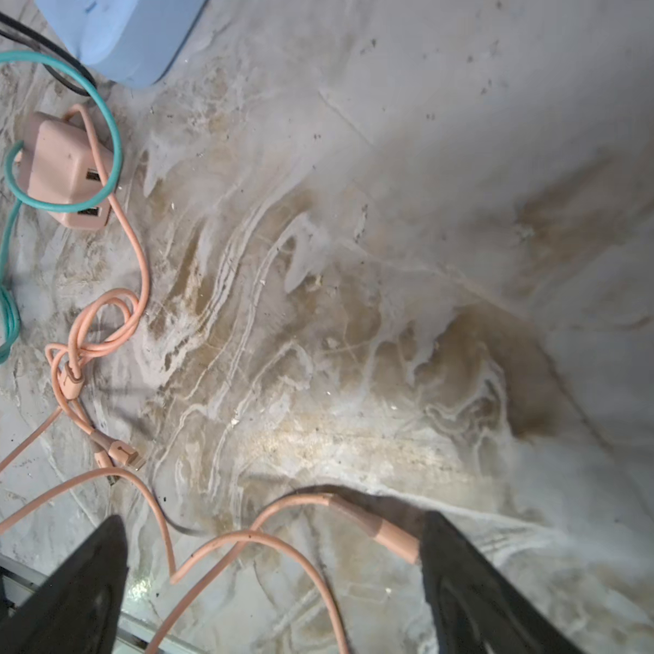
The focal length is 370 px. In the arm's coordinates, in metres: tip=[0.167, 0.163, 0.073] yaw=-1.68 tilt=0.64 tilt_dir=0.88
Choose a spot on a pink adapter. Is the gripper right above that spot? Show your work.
Pink adapter: at (59, 178)
Going straight down, the gripper lands at: (358, 444)
Gap right in the picture: about -0.145 m
Gap up in the picture: about 0.106 m
Picture right, in the arm's axes = (cos(yaw), sin(yaw)) = (cos(-1.68), sin(-1.68)) = (-0.109, -0.994)
Picture up, in the arm's axes = (-sin(yaw), cos(yaw)) = (0.994, -0.109)
Move = gap right * picture right + gap up * picture up = -0.145 * (-0.109, -0.994) + 0.106 * (0.994, -0.109) = (0.121, 0.133) m
Goal = tip + move = (0.167, 0.163) + (0.121, 0.133) = (0.288, 0.296) m
Distance to move = sqrt(0.121^2 + 0.133^2) = 0.180 m
Lined up (within 0.02 m)? 0.180 >= 0.02, so no
